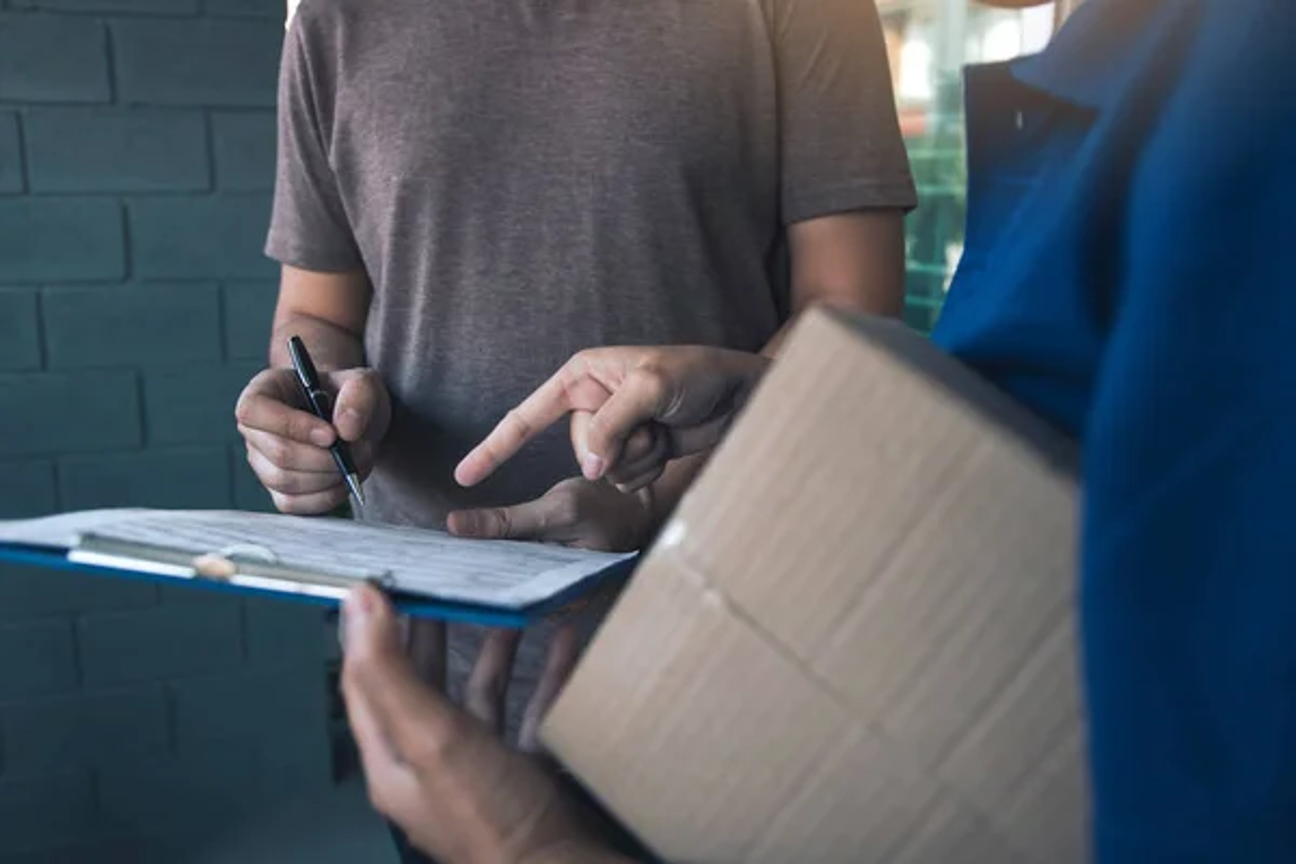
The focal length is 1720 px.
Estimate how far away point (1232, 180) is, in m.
0.65
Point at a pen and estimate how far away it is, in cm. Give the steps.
Pixel: (325, 413)
Edge pixels: (292, 338), (361, 506)
Span in the image = √((361 − 292)² + (506 − 338)²) = 182 px
True span ≈ 12.1 cm
Depth = focal length × true span ÷ span in the image = 1720 × 12.1 ÷ 182 = 114.4 cm
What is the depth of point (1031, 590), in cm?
70.7
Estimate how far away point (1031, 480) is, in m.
0.70
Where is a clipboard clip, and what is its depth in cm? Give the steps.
Pixel: (223, 569)
Edge pixels: (72, 551), (392, 586)
Span in the image = √((392 − 72)² + (586 − 551)²) = 322 px
True span ≈ 15.5 cm
Depth = focal length × true span ÷ span in the image = 1720 × 15.5 ÷ 322 = 82.8 cm
